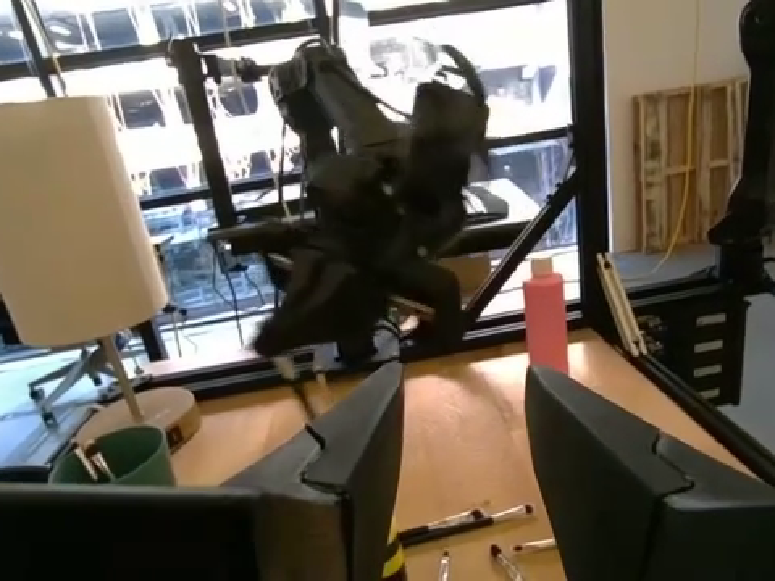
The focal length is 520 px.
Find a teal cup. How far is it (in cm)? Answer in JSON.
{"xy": [139, 468], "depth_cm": 39.9}
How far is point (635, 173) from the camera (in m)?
3.360
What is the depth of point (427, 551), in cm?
43.9
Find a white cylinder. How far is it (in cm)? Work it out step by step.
Location: (31, 160)
Edges: (14, 103), (87, 339)
Span in pixels = √((87 − 14)² + (339 − 103)²) = 247 px
Actual span ≈ 24.1 cm
Distance from the camera = focal length × actual span / span in pixels = 520 × 24.1 / 247 = 50.7 cm
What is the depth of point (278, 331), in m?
0.342
